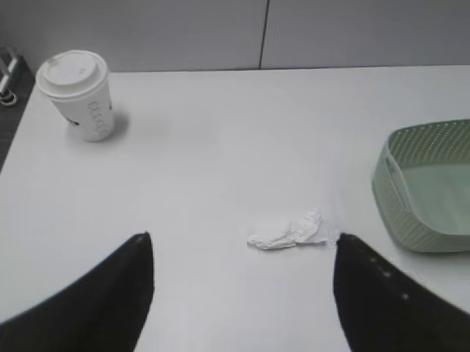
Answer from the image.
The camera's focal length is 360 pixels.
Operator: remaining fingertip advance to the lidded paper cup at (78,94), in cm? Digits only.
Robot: 34.7
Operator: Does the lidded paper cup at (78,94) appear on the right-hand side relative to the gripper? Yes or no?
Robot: No
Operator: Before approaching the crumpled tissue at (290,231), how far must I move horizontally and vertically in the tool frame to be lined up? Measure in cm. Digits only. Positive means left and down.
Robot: (-6.5, 16.9)
